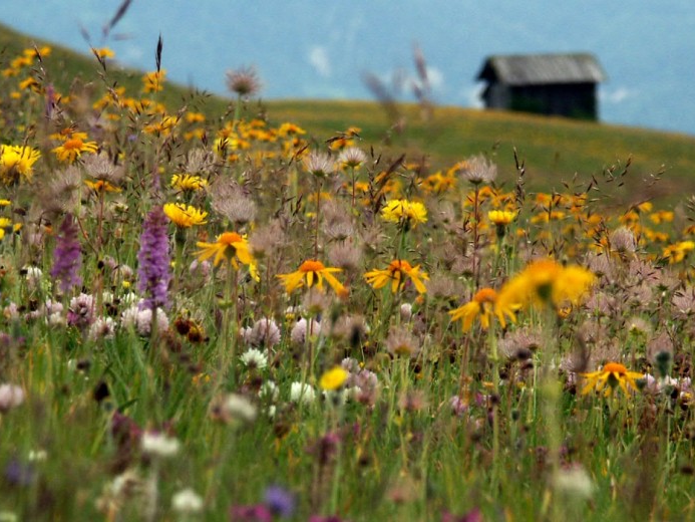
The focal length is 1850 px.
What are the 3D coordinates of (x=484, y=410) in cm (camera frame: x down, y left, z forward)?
(50, -46, 616)

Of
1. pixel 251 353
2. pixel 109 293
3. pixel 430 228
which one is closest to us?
pixel 251 353

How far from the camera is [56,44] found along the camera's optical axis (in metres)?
60.0

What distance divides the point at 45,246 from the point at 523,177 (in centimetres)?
215

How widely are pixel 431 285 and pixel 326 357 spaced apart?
131 centimetres

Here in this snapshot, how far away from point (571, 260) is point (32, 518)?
609cm

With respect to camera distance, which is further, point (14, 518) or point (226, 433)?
point (226, 433)

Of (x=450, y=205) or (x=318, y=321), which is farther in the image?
(x=450, y=205)

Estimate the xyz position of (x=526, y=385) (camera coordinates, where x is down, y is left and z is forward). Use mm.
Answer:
(467, -668, 6910)

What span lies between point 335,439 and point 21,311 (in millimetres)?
2228

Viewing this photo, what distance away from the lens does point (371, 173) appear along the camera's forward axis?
24.6 feet

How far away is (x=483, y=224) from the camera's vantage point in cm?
891

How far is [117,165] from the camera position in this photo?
913 centimetres

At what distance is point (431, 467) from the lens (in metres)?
4.91

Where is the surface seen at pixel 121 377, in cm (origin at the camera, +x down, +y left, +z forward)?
(34, 66, 542)

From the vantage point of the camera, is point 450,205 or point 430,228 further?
point 430,228

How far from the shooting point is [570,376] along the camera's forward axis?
7.34 meters

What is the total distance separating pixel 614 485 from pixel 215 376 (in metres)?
1.36

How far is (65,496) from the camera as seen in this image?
3091 mm

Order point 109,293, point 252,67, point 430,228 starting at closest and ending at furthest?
1. point 109,293
2. point 252,67
3. point 430,228

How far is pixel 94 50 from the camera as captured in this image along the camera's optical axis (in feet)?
23.2

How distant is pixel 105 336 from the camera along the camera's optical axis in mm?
5917

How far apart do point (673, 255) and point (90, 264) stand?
14.4 feet
